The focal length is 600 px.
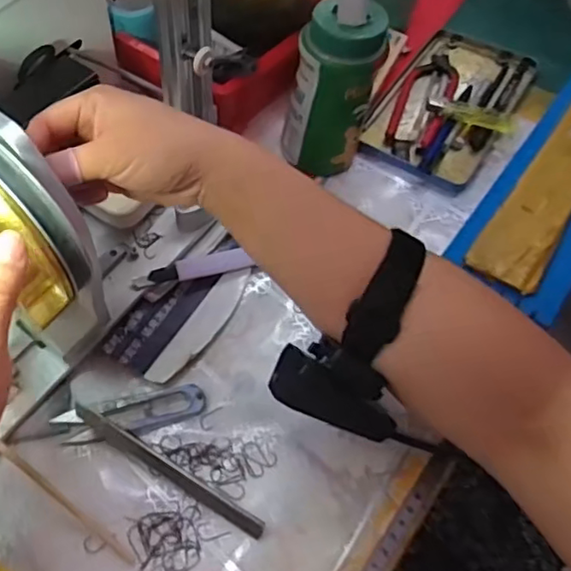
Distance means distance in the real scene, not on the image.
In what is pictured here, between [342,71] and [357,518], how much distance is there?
29.1 cm

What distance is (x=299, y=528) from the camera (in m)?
0.406

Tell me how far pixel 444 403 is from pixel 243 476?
0.136 metres

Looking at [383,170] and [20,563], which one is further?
[383,170]

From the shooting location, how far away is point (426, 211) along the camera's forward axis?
0.522m

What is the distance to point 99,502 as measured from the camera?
0.390 metres

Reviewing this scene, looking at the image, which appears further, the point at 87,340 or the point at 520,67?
the point at 520,67

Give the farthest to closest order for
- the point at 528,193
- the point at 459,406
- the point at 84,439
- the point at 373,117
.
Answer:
1. the point at 373,117
2. the point at 528,193
3. the point at 84,439
4. the point at 459,406

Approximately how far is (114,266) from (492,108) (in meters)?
0.359

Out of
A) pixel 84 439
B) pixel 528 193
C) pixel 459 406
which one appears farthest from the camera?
pixel 528 193

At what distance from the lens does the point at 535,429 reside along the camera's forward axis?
33.6cm

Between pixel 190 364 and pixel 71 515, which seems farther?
pixel 190 364

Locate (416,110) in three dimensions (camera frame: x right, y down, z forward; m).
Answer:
(0.117, -0.163, 0.563)

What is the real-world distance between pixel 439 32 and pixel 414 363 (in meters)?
0.412

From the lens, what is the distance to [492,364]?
341 mm

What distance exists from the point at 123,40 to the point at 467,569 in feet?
1.610

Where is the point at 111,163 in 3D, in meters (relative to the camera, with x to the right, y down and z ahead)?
(-0.097, -0.068, 0.318)

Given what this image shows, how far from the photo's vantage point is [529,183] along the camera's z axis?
49.4 centimetres

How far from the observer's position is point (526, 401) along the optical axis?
335 mm

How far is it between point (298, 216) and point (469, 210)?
195mm

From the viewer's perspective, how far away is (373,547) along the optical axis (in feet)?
1.334

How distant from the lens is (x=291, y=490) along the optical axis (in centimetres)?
41.5

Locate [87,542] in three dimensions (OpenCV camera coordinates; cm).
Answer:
(-12.2, 15.1, 38.0)
